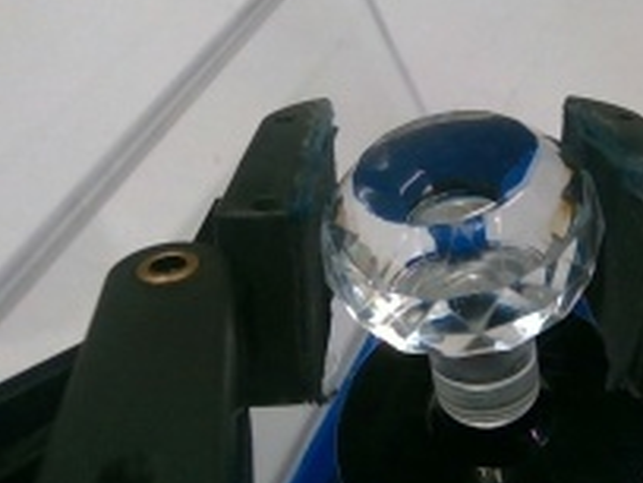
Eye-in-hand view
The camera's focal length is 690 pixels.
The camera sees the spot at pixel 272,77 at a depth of 10.2 in.
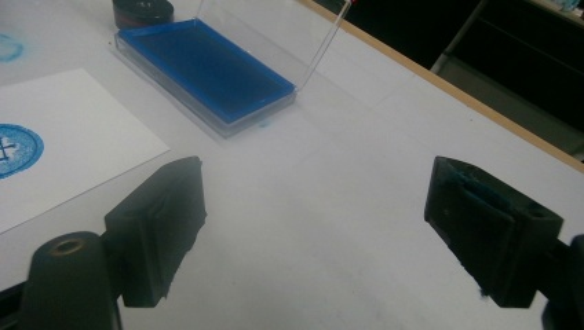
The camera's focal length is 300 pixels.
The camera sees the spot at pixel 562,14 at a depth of 36.0 in.
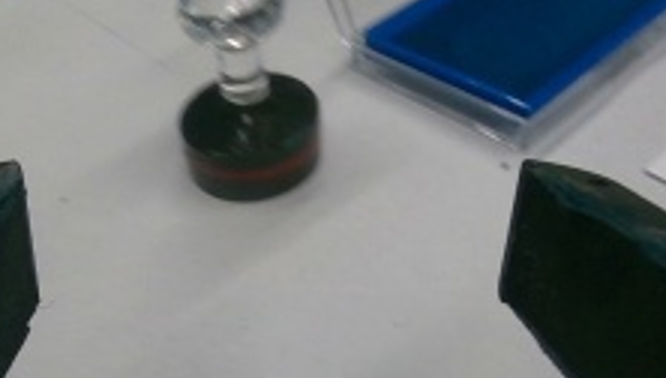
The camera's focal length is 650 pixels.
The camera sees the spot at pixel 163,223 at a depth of 8.7 in.
